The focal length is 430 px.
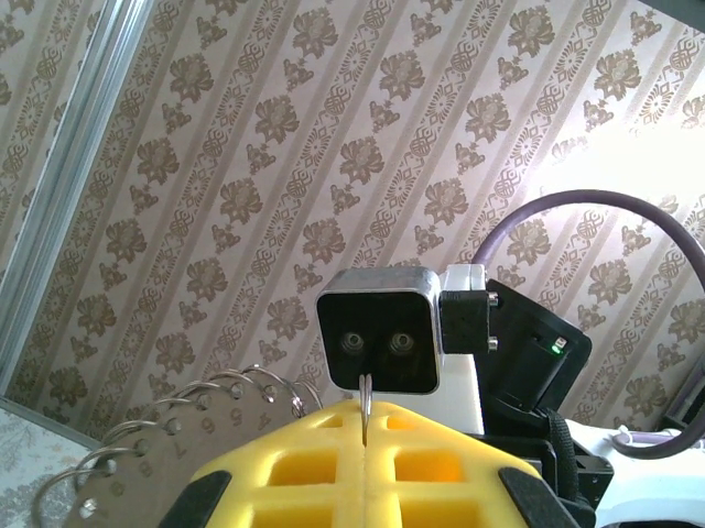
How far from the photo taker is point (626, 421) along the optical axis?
0.683 metres

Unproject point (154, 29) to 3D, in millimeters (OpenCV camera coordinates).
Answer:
(-298, -349, 629)

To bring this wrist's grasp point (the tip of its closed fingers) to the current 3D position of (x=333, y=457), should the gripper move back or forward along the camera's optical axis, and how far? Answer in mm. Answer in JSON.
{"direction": "back", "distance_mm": 24}

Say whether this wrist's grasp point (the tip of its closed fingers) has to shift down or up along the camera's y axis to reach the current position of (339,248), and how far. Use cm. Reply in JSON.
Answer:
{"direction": "up", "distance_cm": 6.0}

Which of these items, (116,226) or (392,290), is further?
(116,226)

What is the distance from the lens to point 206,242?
668 mm

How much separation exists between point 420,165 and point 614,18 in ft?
1.122

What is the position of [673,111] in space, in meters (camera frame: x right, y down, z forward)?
(0.463, -0.224, 0.620)

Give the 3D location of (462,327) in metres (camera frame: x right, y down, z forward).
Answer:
(0.037, 0.022, 0.151)

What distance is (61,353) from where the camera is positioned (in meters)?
0.702

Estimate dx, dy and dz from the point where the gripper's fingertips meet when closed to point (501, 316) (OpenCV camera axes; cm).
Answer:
(7.7, -0.6, 13.9)

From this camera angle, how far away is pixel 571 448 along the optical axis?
9.87 inches

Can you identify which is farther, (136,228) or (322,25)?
(136,228)

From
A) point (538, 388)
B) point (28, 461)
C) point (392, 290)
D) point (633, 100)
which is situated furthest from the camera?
point (633, 100)

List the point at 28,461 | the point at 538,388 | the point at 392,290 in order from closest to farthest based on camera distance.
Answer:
the point at 392,290 < the point at 538,388 < the point at 28,461

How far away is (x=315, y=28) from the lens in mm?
621

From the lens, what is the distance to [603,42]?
2.003ft

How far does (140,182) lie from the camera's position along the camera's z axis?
2.163 feet

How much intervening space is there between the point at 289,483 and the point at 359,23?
67.0cm

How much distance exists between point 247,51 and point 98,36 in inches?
8.13

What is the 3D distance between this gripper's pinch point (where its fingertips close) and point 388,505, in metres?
0.038

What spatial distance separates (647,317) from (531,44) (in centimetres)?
45.0

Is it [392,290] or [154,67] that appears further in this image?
[154,67]

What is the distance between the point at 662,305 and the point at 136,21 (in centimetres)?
89.9

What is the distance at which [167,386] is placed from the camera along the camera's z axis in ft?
2.299

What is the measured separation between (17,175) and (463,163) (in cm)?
63.3

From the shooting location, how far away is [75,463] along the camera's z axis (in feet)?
1.974
